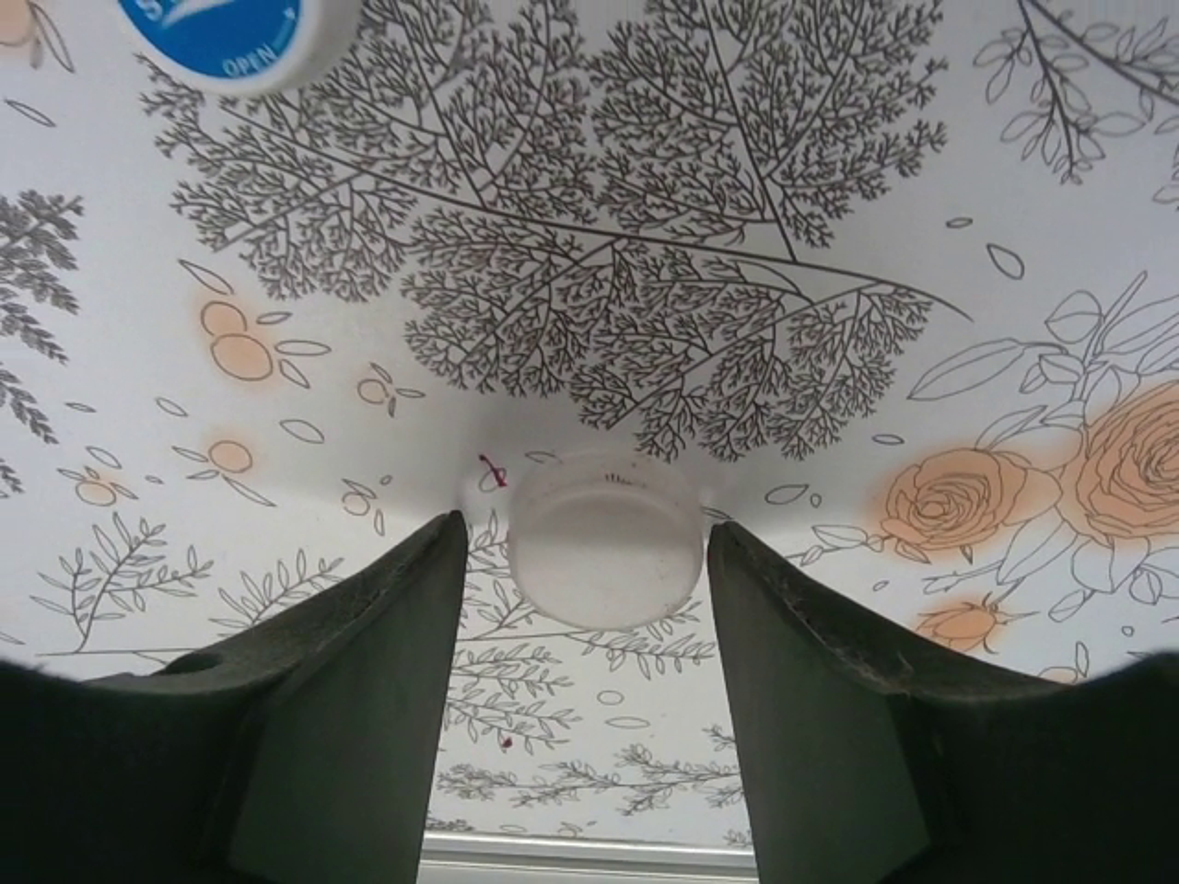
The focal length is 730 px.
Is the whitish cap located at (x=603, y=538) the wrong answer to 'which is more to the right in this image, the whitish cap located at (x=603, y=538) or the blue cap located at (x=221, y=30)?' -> No
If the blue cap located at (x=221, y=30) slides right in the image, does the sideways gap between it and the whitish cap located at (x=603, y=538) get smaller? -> Yes
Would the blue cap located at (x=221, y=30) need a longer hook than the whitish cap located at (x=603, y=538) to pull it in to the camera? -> No
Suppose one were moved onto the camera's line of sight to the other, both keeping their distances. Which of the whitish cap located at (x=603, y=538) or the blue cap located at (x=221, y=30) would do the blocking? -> The blue cap
